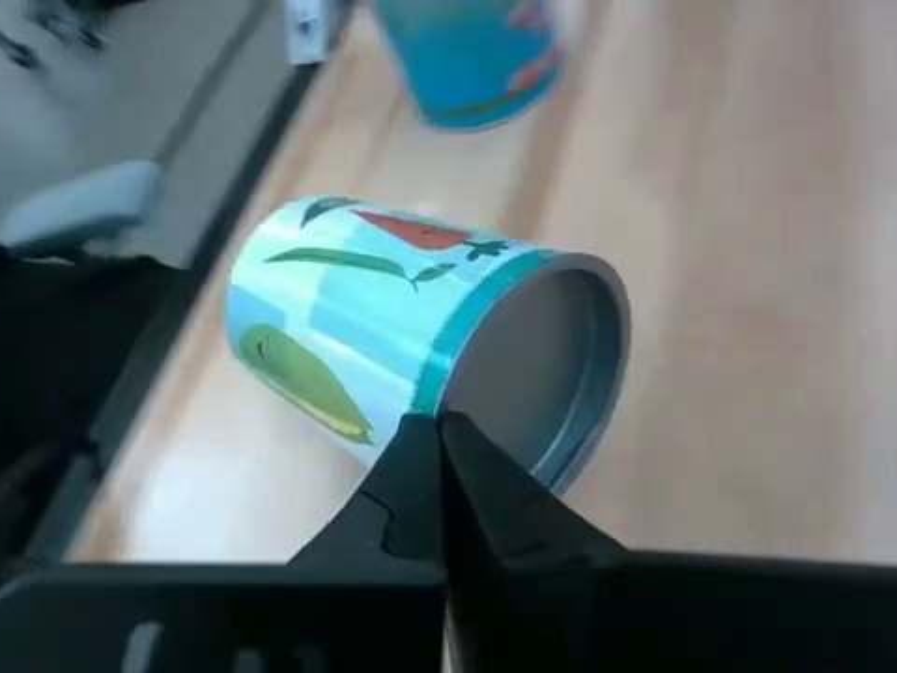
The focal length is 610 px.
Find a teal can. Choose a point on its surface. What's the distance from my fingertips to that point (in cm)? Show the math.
Where the fingertips would meet: at (429, 444), depth ≈ 10.9 cm
Teal can: at (477, 45), depth ≈ 21.9 cm
Ahead = object depth − fingertip depth = 21.9 − 10.9 = 11.0 cm
Right of the fingertips ≈ 2.8 cm
Down from the fingertips ≈ -12.5 cm
Distance = √(ahead² + right² + down²) = √(11.0² + 2.8² + (-12.5)²) = 16.9 cm
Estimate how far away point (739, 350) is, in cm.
16.2
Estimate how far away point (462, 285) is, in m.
0.12
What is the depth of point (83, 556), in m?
0.23
